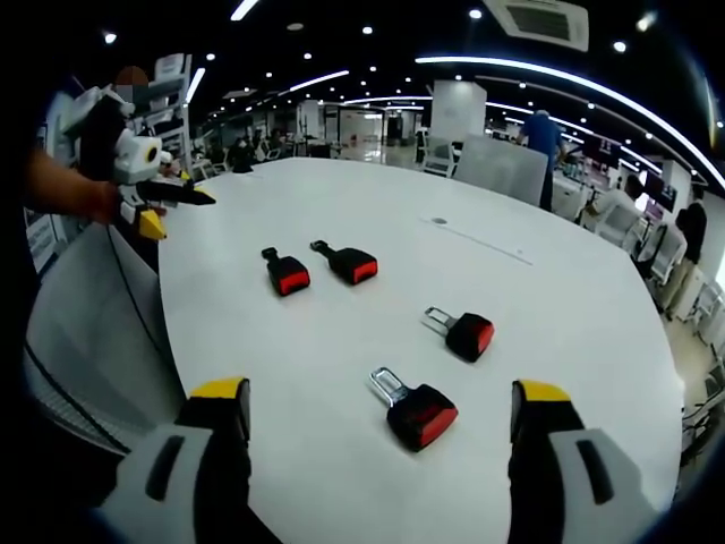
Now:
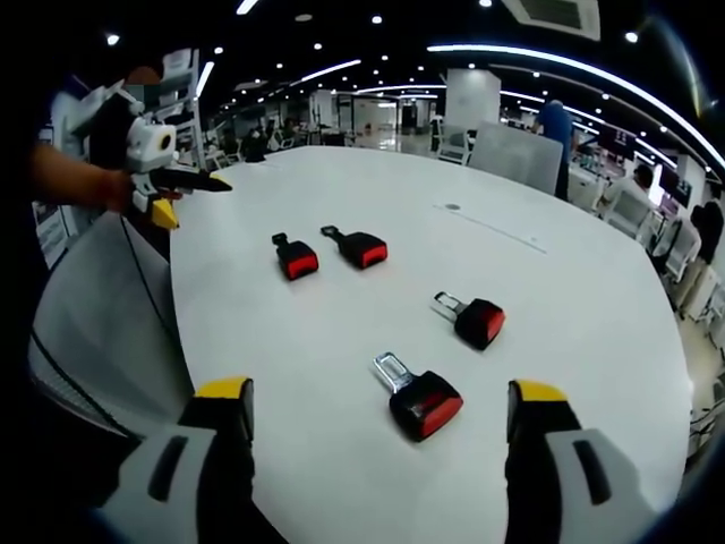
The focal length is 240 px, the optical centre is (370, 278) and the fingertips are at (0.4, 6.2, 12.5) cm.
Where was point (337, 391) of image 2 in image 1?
[333, 405]
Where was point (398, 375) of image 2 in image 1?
[393, 389]
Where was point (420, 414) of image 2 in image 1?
[418, 425]
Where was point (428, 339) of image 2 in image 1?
[420, 353]
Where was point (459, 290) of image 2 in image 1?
[448, 303]
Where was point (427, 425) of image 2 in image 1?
[425, 436]
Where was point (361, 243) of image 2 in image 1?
[352, 258]
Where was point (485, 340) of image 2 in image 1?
[476, 353]
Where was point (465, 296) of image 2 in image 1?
[454, 310]
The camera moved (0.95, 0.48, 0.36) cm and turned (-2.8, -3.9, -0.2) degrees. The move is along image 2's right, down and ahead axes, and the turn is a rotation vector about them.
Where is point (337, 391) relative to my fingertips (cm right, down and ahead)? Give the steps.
Same point in image 1: (333, 405)
Lens distortion: too large to triangulate
Depth: about 19.9 cm
Right of the camera: about -3.1 cm
Down from the camera: about 10.3 cm
Offset = (right, down, depth) - fingertips = (-3.1, 10.3, 19.9) - (0.4, 6.2, 12.5) = (-3.5, 4.1, 7.4) cm
Would the fingertips close on that exact spot? no
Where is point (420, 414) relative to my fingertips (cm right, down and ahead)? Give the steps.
Same point in image 1: (418, 425)
Lens distortion: large, but it has little effect on this depth
Without the rotation = (418, 425) rotated by (2.8, 3.9, 0.2) degrees = (433, 412)
Disparity in x = 433 - 420 = 13 px
Pixels from centre = 433 - 370 = 63 px
Depth = (focal length * move right - pixels from centre * move ahead) / disparity = (240 * 0.95 - 63 * 0.36) / 13 = (228 - 22.68) / 13 = 205.32 / 13 = 15.8 cm
Right of the camera: about 3.8 cm
Down from the camera: about 10.3 cm
Offset = (right, down, depth) - fingertips = (3.8, 10.3, 15.8) - (0.4, 6.2, 12.5) = (3.4, 4.1, 3.3) cm
Would the fingertips close on that exact spot? no
